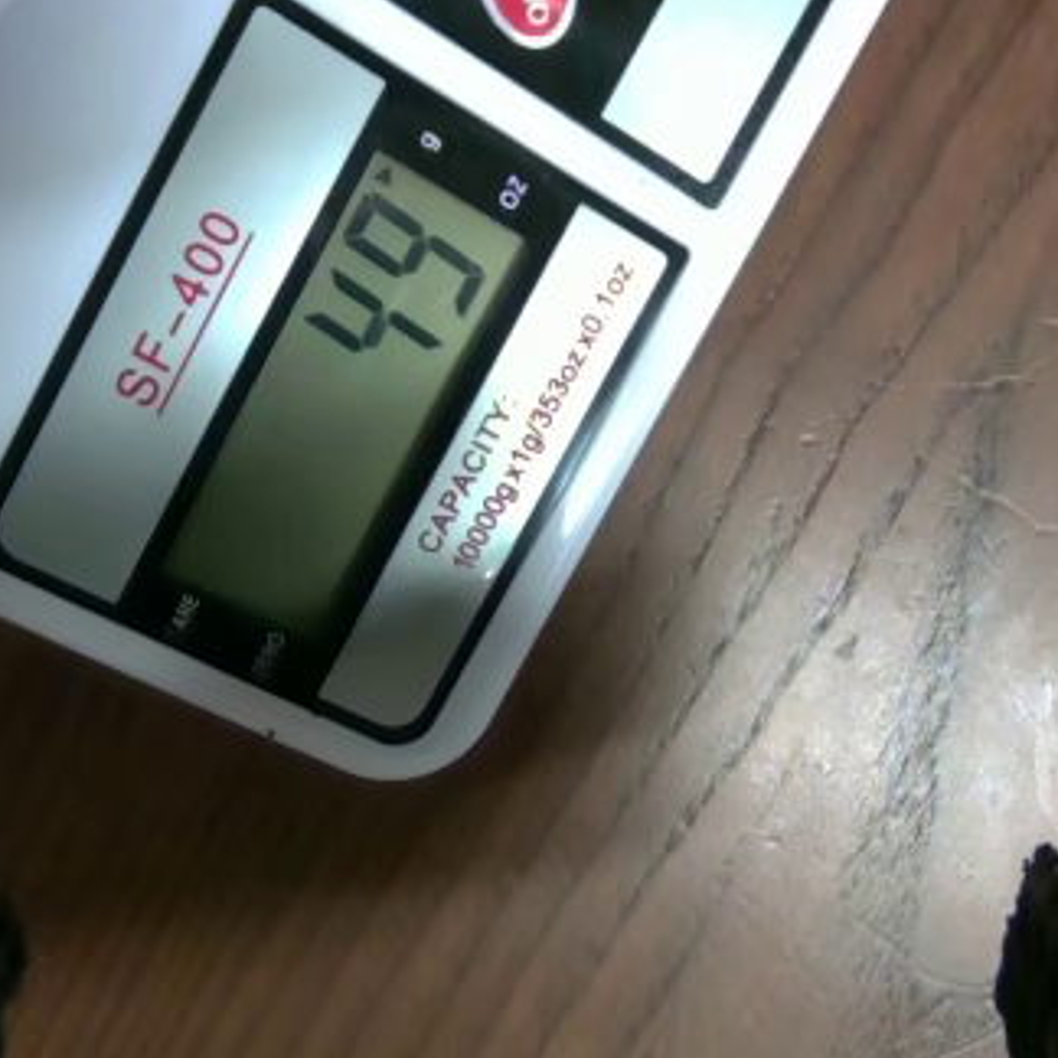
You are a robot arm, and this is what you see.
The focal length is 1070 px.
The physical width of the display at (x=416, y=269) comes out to 0.020m.
